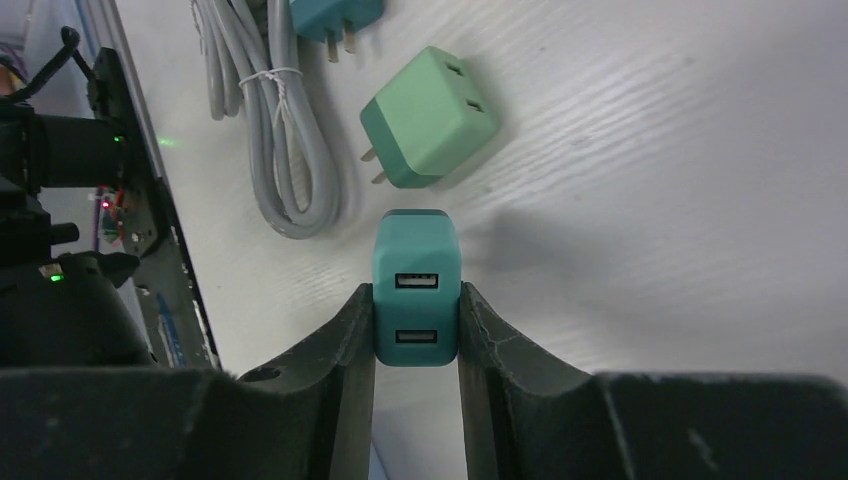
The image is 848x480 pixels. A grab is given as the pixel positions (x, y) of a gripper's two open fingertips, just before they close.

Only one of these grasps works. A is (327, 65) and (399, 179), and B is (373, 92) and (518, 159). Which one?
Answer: B

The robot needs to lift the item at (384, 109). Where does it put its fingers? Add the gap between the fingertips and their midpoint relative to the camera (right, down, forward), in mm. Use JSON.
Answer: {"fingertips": [[363, 138], [502, 36]], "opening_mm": 83, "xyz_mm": [1, -66, 192]}

